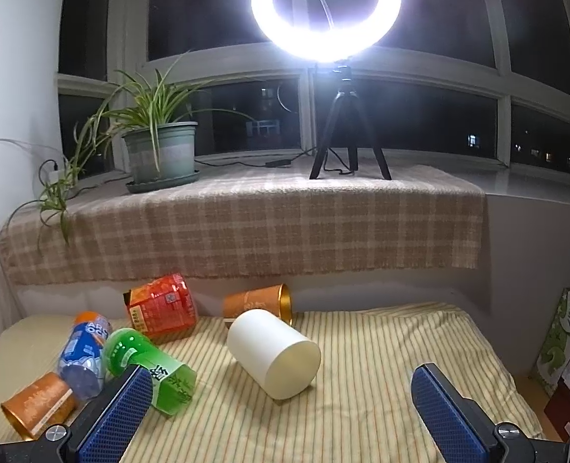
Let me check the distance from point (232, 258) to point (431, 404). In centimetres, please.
About 38.8cm
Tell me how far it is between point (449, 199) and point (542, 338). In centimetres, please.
About 46.1cm
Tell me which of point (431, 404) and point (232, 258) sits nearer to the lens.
Point (431, 404)
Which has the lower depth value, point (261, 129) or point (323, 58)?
Point (323, 58)
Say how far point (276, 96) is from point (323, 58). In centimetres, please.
About 68.9cm
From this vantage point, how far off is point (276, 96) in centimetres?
About 110.0cm
